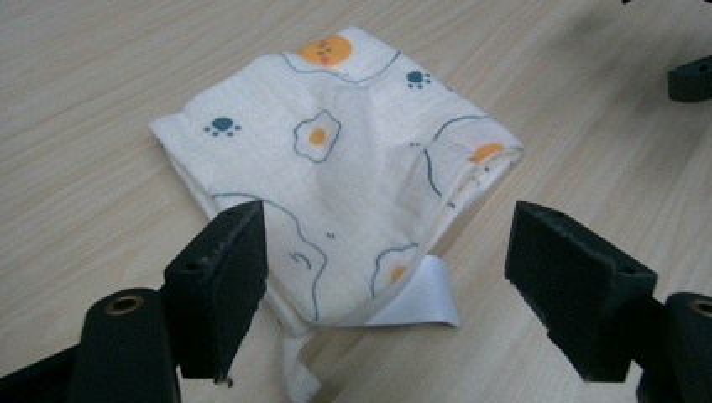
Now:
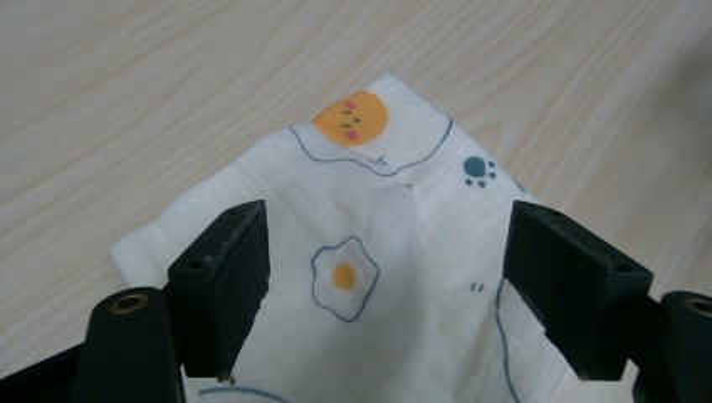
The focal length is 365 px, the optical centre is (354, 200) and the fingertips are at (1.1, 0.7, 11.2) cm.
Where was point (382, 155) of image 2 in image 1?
[347, 72]
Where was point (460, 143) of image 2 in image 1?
[405, 64]
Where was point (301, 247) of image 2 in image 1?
[286, 121]
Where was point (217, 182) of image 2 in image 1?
[226, 84]
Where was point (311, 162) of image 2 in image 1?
[295, 72]
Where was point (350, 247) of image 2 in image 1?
[322, 117]
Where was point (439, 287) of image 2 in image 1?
[386, 144]
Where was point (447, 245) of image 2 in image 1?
[393, 121]
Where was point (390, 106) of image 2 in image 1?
[354, 43]
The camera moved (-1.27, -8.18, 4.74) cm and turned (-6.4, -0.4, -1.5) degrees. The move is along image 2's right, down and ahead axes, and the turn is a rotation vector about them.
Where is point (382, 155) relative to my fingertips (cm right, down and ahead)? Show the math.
In image 1: (347, 72)
Lens distortion: small
With the camera's turn undone = (347, 72) rotated by (6.4, 0.4, 1.5) degrees = (353, 24)
Parallax in y = 24 − 155 = -131 px
Pixels from centre = 24 − 200 = -176 px
Depth = (focal length × move down − pixels from centre × move ahead) / parallax = (365 × (-8.18) − (-176) × 4.74) / (-131) = (-2985.7 − (-834.24)) / (-131) = -2151.46 / (-131) = 16.4 cm
Right of the camera = (x − centre x) × depth / focal length = (382 − 354) × 16.4 / 365 = 1.3 cm
Down from the camera = (y − centre y) × depth / focal length = (155 − 200) × 16.4 / 365 = -2.0 cm
From the fingertips = (right, down, depth) − fingertips = (1.3, -2.0, 16.4) − (1.1, 0.7, 11.2) = (0.2, -2.7, 5.2) cm
Is that point where the fingertips would close? no
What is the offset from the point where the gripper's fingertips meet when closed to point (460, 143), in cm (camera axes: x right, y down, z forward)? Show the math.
In image 1: (405, 64)
Lens distortion: small
With the camera's turn undone = (405, 64) rotated by (6.4, 0.4, 1.5) degrees = (414, 17)
Parallax in y = 17 − 143 = -126 px
Pixels from centre = 17 − 200 = -183 px
Depth = (focal length × move down − pixels from centre × move ahead) / parallax = (365 × (-8.18) − (-183) × 4.74) / (-126) = (-2985.7 − (-867.42)) / (-126) = -2118.28 / (-126) = 16.8 cm
Right of the camera = (x − centre x) × depth / focal length = (460 − 354) × 16.8 / 365 = 4.9 cm
Down from the camera = (y − centre y) × depth / focal length = (143 − 200) × 16.8 / 365 = -2.6 cm
From the fingertips = (right, down, depth) − fingertips = (4.9, -2.6, 16.8) − (1.1, 0.7, 11.2) = (3.8, -3.3, 5.6) cm
Is that point where the fingertips would close? no
